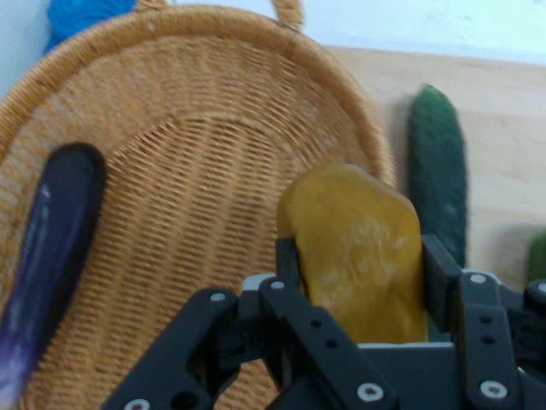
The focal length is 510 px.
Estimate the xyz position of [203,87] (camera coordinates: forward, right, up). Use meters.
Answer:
(0.390, -0.053, 0.088)

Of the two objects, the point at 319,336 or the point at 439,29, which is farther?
the point at 439,29

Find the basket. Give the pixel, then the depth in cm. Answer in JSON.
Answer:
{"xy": [214, 171], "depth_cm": 38.0}

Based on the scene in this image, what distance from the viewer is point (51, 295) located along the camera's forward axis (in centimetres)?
32.8

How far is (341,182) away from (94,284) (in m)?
0.234

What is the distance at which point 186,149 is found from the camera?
38.9 centimetres

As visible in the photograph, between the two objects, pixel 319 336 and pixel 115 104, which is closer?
pixel 319 336

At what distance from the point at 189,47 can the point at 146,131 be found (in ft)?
0.240

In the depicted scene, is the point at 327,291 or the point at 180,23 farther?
the point at 180,23

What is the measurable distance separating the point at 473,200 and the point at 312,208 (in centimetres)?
20.6

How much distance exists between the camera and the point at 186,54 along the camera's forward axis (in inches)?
14.64

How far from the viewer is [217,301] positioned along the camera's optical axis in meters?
0.139

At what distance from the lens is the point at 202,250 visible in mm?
363

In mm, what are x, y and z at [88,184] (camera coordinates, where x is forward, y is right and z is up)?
(349, -125, 13)

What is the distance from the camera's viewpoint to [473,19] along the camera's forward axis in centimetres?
40.4

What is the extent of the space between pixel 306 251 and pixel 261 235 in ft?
0.591

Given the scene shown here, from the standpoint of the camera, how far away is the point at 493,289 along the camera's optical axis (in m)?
0.141

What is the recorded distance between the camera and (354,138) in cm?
33.2
